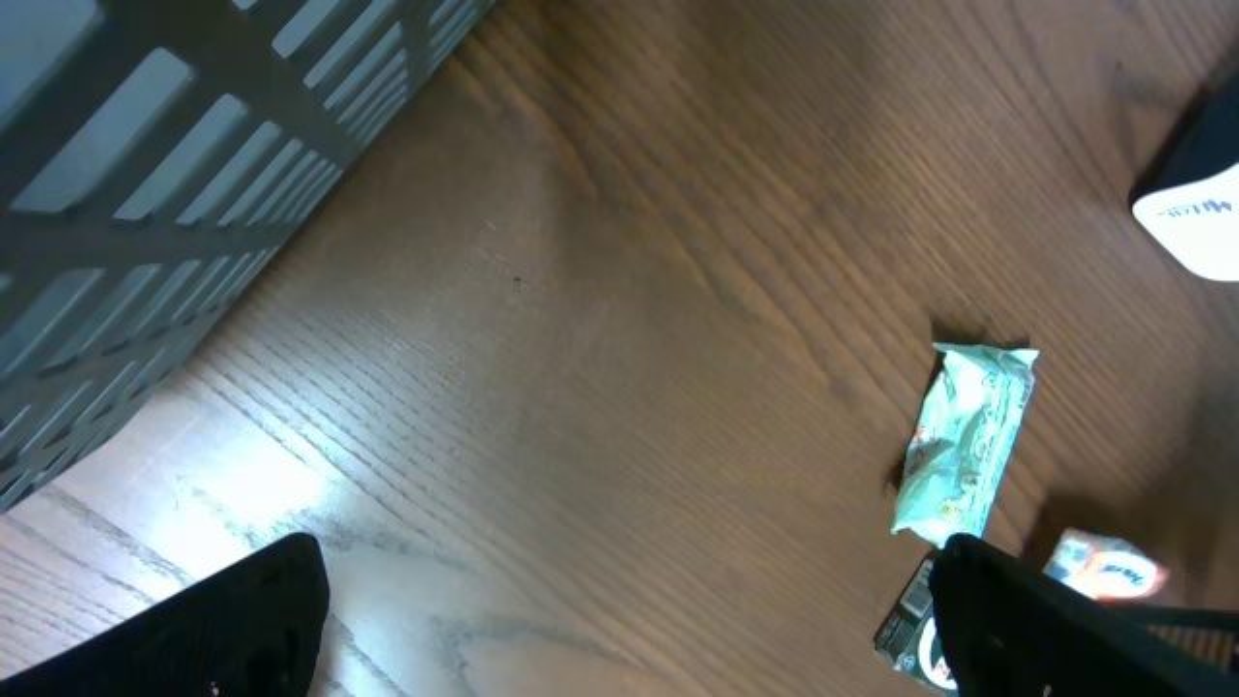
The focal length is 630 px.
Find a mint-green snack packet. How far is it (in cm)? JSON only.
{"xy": [974, 405], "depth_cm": 33.4}
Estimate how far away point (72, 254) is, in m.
0.11
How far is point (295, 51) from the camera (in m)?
0.13
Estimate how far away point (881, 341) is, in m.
0.35
